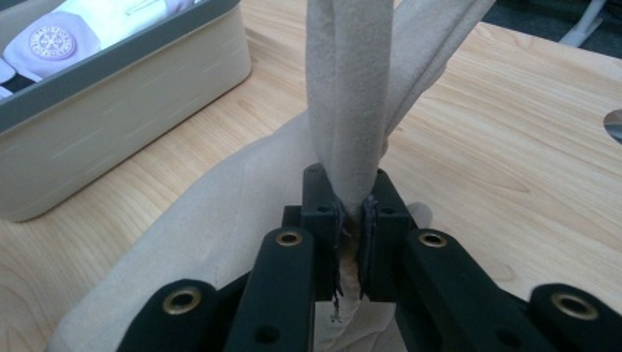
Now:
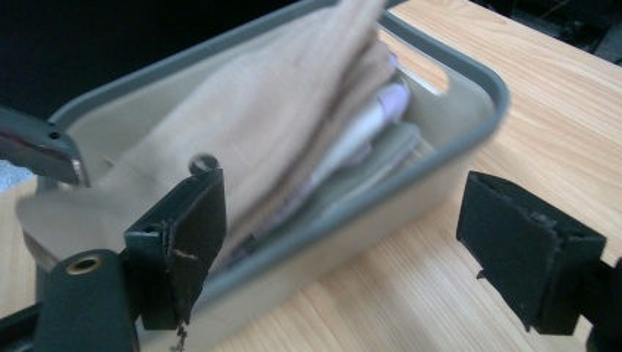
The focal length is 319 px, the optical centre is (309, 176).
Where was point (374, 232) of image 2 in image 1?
[174, 97]
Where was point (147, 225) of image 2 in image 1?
on the gripper
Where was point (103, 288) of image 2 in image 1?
on the gripper
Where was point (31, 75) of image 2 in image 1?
out of view
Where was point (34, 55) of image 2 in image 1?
out of view
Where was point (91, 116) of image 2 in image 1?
out of view
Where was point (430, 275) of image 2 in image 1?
[228, 126]
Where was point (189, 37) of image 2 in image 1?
hidden
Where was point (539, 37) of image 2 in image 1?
out of view
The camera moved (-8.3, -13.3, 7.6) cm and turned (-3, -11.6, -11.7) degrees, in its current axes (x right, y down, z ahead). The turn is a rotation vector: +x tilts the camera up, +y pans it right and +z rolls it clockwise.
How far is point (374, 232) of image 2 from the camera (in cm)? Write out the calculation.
In image 1: (174, 97)
Lens distortion: small
Without the rotation = (174, 97) rotated by (3, 11.6, 11.7) degrees = (262, 66)
Shift in y = 66 - 232 = -166 px
Pixels from centre = 66 - 176 = -110 px
Depth = (focal length * move down - pixels from centre * move ahead) / shift = (319 * (-13.3) - (-110) * 7.6) / (-166) = (-4242.7 - (-836)) / (-166) = -3406.7 / (-166) = 20.5 cm
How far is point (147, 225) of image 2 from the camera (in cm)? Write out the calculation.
In image 1: it moves with the camera, so can't triangulate
Depth ≈ 6.5 cm
